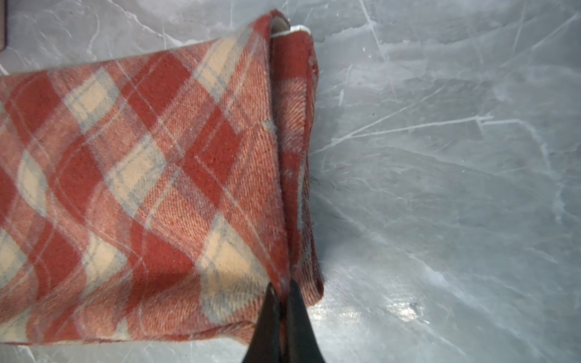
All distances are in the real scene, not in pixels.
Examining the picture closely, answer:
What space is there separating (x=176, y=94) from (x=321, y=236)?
15.8 cm

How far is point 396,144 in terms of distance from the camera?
0.462ft

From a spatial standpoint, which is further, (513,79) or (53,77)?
(53,77)

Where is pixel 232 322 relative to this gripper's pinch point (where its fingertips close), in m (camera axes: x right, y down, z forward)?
(-0.030, 0.035, 0.032)

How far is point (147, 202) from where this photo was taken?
0.532ft

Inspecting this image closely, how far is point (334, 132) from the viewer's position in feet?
0.493

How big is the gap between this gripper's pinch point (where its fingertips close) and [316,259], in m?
0.059

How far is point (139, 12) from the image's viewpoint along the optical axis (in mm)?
199

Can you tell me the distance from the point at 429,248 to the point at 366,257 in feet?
0.131

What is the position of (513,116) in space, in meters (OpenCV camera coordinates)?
(0.144, -0.034, 0.127)

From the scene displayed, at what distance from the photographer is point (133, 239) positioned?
0.166m

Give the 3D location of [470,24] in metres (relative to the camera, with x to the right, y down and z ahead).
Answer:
(0.124, -0.094, 0.135)

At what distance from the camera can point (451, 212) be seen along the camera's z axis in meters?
0.131

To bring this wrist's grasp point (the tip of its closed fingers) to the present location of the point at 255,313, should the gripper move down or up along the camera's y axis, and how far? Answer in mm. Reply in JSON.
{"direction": "down", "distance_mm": 25}

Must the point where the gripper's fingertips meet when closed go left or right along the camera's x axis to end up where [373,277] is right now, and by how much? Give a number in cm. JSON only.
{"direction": "right", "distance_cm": 6.3}

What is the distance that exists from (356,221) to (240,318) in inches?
3.75

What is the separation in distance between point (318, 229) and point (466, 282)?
9.6 cm

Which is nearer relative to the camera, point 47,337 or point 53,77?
point 47,337

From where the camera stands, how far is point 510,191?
0.411ft

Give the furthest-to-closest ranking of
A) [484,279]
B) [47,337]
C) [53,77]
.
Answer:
[53,77] > [47,337] > [484,279]

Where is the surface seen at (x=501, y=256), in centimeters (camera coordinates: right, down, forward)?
(13.3, 4.6, 12.5)

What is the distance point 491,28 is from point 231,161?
19.0 cm

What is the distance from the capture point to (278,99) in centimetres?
14.0

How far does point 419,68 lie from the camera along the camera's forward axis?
14.0 cm

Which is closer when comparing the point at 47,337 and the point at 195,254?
the point at 195,254

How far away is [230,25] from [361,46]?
110 mm

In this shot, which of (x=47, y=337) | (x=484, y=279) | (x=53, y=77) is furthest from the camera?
(x=53, y=77)
